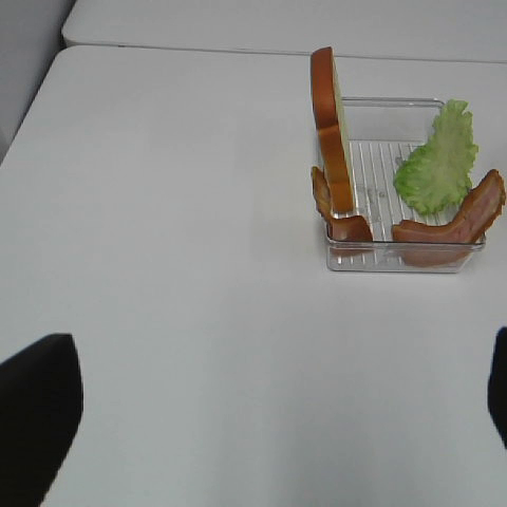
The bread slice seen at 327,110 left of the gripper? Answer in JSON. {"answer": false}
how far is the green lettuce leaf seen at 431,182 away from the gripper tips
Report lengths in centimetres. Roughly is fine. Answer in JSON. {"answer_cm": 42}
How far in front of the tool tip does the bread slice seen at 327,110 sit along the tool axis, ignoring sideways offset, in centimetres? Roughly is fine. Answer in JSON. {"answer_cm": 33}
